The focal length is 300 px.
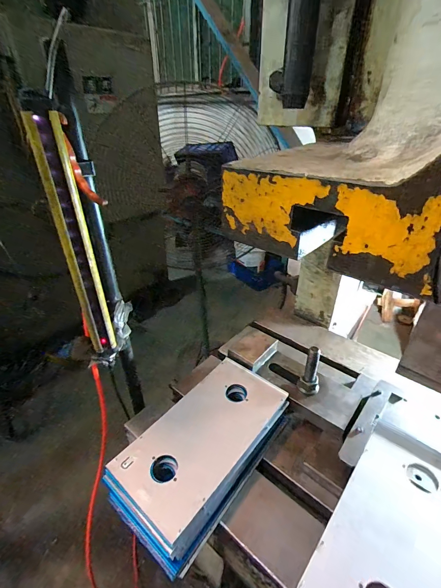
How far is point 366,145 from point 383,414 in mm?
455

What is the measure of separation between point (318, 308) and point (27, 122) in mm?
705

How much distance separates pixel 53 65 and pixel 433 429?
2.487 feet

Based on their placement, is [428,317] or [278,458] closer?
[428,317]

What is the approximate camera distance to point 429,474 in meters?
0.43

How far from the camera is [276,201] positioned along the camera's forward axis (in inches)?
8.82

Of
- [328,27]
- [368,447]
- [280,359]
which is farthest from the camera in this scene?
[280,359]

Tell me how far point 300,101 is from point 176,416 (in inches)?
19.72

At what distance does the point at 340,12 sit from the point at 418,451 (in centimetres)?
59.2

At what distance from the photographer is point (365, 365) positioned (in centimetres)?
68.0

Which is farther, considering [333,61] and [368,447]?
[368,447]

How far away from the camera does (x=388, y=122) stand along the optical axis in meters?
0.21

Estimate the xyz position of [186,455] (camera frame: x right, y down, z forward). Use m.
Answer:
(-0.052, 0.246, 0.453)

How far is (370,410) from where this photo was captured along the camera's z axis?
0.51 metres

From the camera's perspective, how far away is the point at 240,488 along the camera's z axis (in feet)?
1.53

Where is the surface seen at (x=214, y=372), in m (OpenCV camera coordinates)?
(-0.011, 0.153, 0.581)

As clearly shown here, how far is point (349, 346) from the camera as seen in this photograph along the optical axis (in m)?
0.73

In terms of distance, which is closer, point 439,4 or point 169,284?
point 439,4

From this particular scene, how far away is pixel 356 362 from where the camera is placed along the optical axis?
2.276ft

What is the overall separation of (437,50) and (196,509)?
1.649ft

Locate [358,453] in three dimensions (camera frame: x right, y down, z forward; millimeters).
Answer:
(209, 241, 452)

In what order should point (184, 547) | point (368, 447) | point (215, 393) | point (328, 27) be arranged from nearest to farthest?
point (328, 27) < point (184, 547) < point (368, 447) < point (215, 393)

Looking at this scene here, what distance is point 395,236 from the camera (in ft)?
0.59
